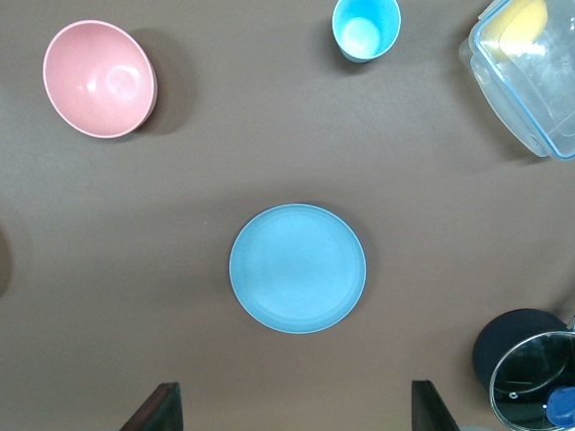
Input: To center the gripper on the blue plate located at x=297, y=268, go left or right?
Output: left
Input: How far must I push the gripper forward so the fingertips line up with the blue plate located at x=297, y=268? Answer in m.
Output: 0.429 metres
